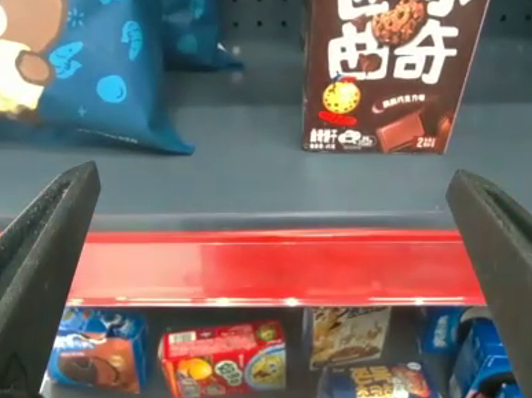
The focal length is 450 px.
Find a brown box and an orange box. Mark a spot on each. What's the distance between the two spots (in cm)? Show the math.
Brown box: at (397, 4), depth: about 24.2 cm
Orange box: at (224, 360), depth: about 58.5 cm
Difference across the image: about 32.7 cm
Depth difference = 58.5 - 24.2 = 34.3 cm
Straight-line distance = sqrt(difference across the image^2 + depth difference^2) = sqrt(32.7^2 + 34.3^2) = 47.4 cm
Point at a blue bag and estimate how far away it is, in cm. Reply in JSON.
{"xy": [37, 62], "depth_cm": 27.7}
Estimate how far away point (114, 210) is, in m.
0.270
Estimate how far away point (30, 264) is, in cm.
8.7
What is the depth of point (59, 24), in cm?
26.9
